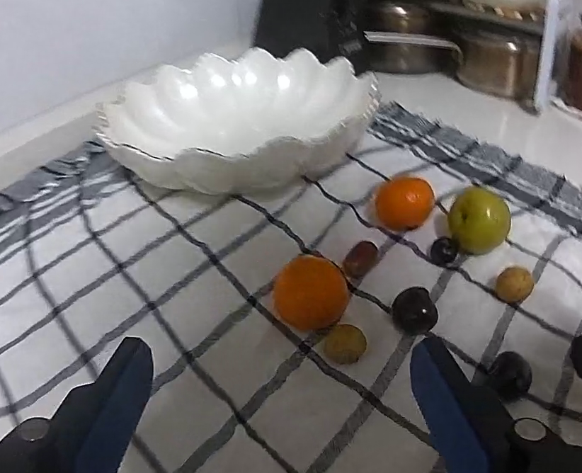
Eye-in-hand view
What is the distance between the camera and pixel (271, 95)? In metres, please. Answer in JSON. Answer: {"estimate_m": 0.514}
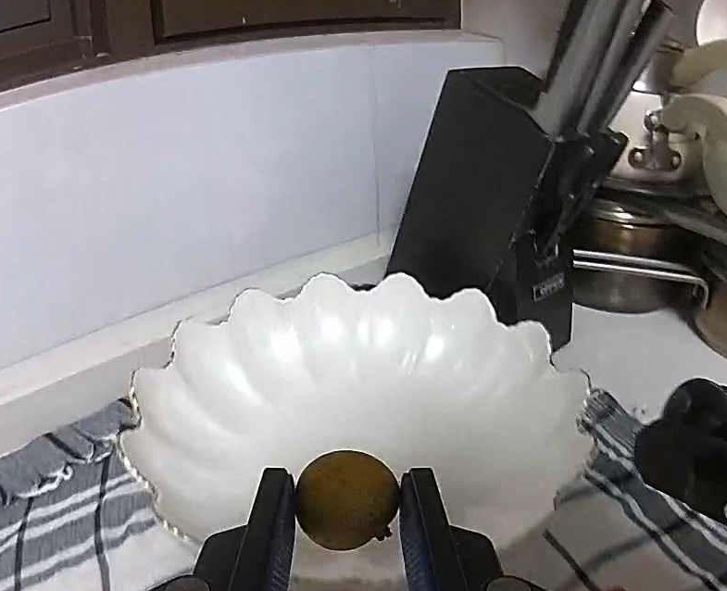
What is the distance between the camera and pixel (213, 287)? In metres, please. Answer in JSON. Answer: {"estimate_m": 0.471}
